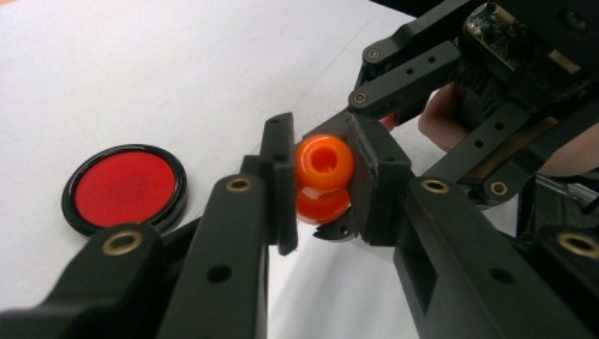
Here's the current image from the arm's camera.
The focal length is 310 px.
**What's the distance to the point at [377, 136] from the camera position? (in centimetres)**
9.6

**Check which of the point at [221, 197] and the point at [421, 168] is farther from the camera.**
point at [421, 168]

**From the camera, how far is the point at [277, 86]? (in centimetres)**
28.5

**Is the point at [300, 202] set back farther from the camera than the point at [271, 192]? Write 1 for yes and 0 for no.**
1

**Give me the depth of the point at [245, 146]. (in centimetres)**
23.5

